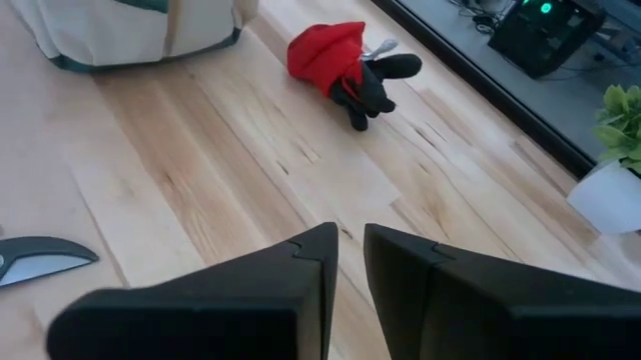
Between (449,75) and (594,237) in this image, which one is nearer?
(594,237)

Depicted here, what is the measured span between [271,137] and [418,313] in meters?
0.244

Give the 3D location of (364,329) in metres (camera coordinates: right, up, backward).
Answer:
(0.030, -0.101, -0.222)

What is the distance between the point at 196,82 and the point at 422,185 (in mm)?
236

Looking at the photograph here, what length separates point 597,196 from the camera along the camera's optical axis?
329 millimetres

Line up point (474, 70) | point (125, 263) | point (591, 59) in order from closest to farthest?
point (125, 263) < point (474, 70) < point (591, 59)

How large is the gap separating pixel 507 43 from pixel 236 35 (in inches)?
117.38

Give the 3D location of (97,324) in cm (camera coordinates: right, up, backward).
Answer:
(-2.5, -1.6, -3.6)

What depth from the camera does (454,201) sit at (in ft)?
1.026

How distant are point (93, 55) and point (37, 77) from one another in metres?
0.061

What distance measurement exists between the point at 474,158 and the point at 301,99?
199 mm

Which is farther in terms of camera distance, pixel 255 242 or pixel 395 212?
pixel 395 212

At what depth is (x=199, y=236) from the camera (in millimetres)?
226

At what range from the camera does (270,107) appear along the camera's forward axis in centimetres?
31.5

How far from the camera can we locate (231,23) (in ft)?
1.036

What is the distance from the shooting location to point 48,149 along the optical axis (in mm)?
231

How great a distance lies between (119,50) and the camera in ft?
0.815

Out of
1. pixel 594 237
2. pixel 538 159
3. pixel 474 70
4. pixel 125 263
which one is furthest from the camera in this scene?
pixel 474 70

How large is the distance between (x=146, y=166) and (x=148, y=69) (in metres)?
0.111

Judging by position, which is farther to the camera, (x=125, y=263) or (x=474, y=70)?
(x=474, y=70)

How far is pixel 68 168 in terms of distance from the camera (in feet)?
0.748

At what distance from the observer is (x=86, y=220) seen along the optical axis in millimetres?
212

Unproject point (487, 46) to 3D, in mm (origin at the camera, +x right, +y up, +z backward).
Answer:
(1383, 1129, -2679)
